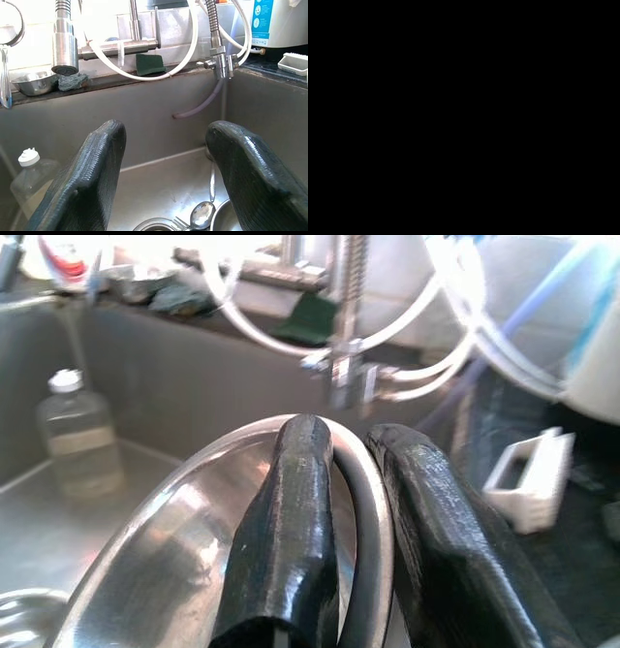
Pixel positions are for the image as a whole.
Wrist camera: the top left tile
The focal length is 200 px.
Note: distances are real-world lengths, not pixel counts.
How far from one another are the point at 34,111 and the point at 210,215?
37.7cm

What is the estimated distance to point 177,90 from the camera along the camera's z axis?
43.3 cm

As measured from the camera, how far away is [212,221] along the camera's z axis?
307 millimetres

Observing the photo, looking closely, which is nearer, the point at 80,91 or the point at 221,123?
the point at 221,123

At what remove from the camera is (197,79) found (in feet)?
1.440

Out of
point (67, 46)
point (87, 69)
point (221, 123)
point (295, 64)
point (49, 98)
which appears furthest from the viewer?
point (87, 69)

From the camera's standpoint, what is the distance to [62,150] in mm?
409

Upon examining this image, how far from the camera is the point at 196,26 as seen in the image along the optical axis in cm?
42.8

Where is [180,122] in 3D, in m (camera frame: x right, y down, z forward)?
(0.065, 0.026, 0.467)

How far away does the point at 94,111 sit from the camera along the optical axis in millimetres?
398

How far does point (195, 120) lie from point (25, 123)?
0.365 m

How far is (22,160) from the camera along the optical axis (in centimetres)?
29.6

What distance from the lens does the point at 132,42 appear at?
1.270 ft

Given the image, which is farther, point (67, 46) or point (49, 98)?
point (49, 98)

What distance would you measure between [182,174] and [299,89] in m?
0.288

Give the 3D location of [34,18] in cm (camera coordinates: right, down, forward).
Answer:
(-22.3, -17.5, 36.2)

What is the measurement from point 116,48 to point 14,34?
0.180 meters
